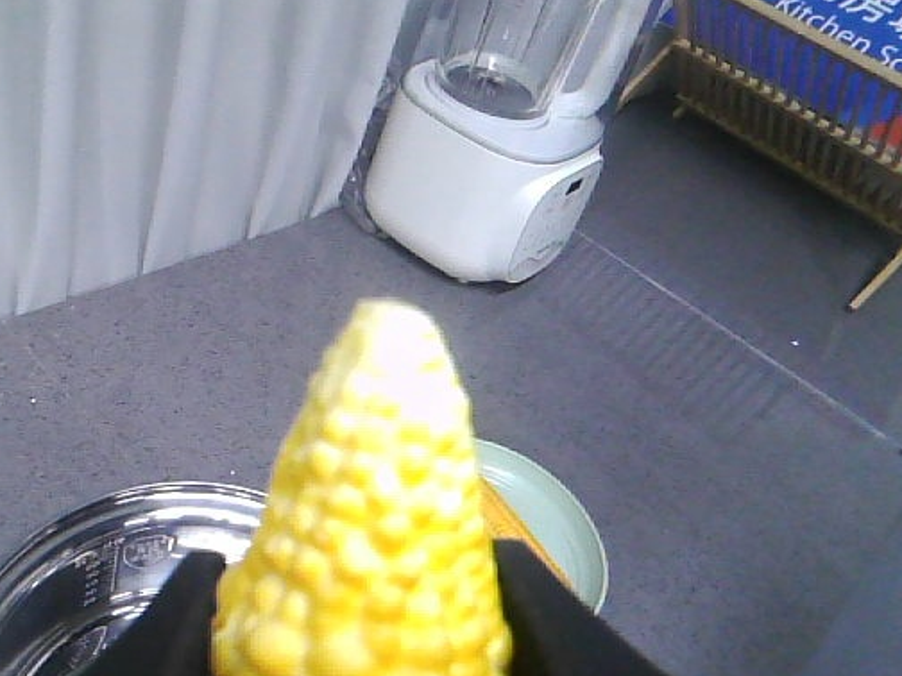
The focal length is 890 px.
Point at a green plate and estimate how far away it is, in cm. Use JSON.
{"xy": [553, 514], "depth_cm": 72.6}
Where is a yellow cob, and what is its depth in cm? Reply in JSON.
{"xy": [362, 642], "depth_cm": 9.2}
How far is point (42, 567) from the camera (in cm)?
45.1
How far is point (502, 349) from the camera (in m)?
0.898
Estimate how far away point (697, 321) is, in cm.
102.9
